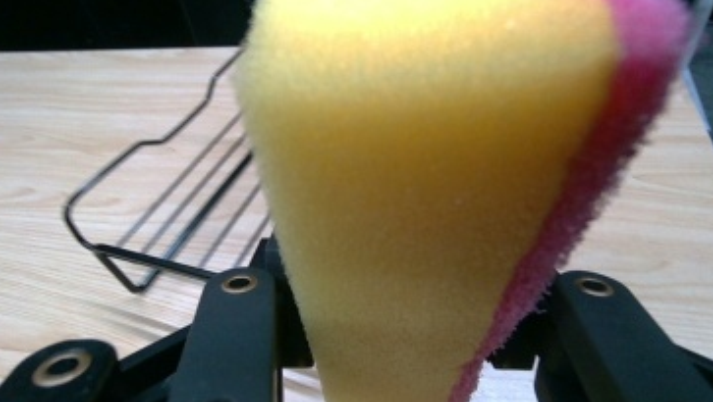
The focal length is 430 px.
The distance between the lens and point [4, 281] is two hundred sixty-one millimetres.
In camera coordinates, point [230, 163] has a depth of three hundred twelve millimetres.
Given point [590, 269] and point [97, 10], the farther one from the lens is point [97, 10].
